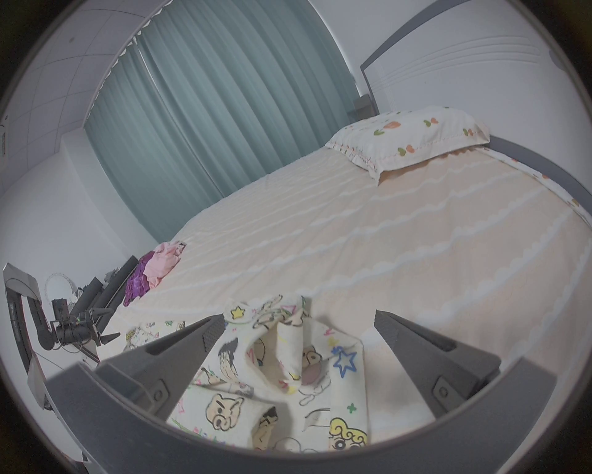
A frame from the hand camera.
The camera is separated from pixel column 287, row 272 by 9.9 inches.
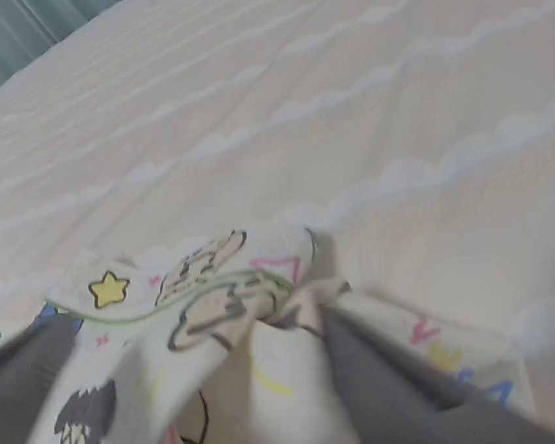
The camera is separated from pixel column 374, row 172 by 6.2 inches.
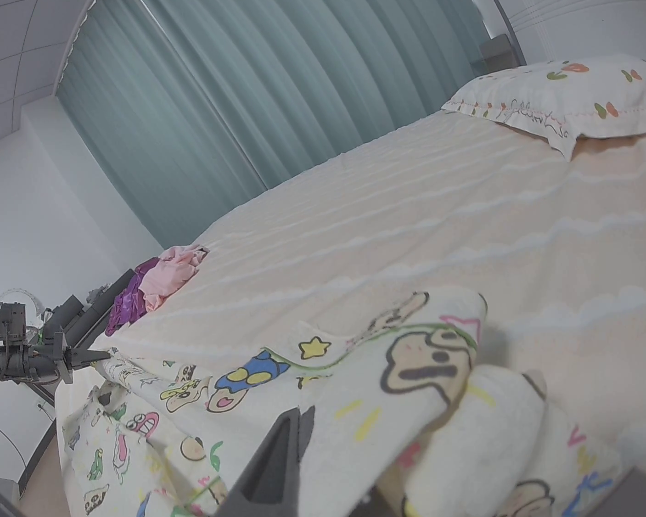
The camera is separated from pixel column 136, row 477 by 4.3 inches.
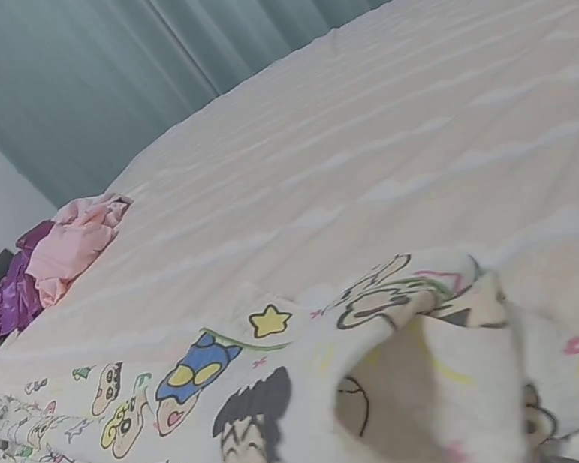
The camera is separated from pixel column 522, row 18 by 13.7 inches.
